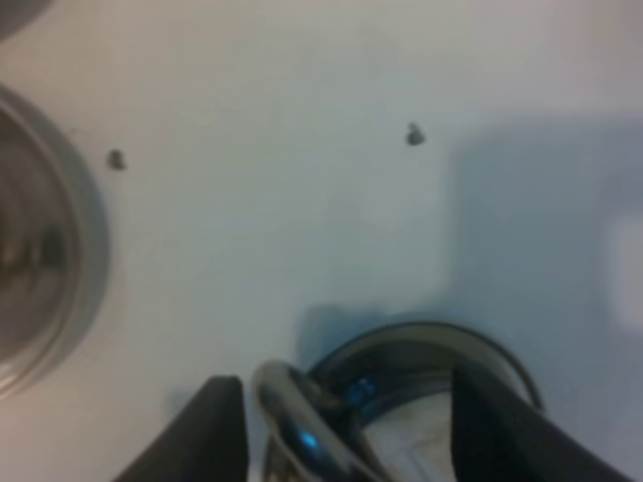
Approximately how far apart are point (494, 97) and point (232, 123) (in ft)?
0.281

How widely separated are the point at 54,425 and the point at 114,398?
0.060 feet

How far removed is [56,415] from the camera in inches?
7.20

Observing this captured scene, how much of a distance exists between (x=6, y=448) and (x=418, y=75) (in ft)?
0.548

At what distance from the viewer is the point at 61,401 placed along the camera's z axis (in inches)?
7.19

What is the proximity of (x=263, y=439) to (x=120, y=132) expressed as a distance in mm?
103

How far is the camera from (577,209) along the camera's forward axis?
207 mm

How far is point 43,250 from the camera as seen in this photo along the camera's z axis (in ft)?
0.551

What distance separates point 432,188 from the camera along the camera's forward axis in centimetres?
20.0

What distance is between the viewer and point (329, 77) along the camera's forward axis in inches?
7.31

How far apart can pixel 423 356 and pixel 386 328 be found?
0.58 inches

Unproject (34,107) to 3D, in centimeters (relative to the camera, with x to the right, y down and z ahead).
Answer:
(-7.8, -3.6, 16.6)

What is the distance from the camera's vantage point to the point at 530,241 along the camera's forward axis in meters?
0.206

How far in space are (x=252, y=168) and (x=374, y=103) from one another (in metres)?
0.043

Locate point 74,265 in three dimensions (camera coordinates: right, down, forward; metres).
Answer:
(-0.070, 0.007, 0.173)

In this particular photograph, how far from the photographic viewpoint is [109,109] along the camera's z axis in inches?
6.74

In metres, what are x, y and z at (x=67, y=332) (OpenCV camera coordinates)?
(-0.074, 0.026, 0.179)

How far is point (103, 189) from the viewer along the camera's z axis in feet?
0.572
